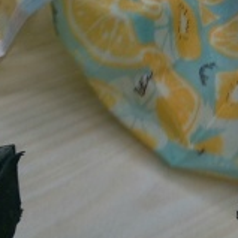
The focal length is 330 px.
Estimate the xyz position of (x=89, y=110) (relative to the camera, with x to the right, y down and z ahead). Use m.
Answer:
(-0.018, -0.005, 0.189)

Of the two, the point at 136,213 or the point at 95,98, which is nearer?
the point at 136,213

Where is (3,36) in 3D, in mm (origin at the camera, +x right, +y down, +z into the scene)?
(-67, -48, 189)

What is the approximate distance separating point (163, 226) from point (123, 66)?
85 millimetres

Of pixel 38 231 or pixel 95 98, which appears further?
pixel 95 98

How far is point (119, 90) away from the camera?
7.14 inches

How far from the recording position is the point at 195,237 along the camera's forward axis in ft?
0.495

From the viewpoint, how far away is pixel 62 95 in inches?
7.62

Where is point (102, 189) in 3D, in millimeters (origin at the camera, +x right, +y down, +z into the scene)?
(-8, 35, 159)

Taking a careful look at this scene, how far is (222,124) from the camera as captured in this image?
180 mm

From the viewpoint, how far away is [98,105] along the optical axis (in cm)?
19.3

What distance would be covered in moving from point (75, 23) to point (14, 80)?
5.2cm

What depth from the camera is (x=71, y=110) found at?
18.8 centimetres

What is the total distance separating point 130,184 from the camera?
0.535ft

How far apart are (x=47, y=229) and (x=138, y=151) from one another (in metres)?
0.063

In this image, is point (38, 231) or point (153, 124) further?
point (153, 124)

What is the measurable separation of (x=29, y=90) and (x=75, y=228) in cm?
8.8

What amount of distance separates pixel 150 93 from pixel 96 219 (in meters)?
0.073

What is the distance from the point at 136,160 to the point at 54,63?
0.278 feet

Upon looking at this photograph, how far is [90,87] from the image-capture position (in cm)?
20.1

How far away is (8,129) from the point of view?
0.173 meters
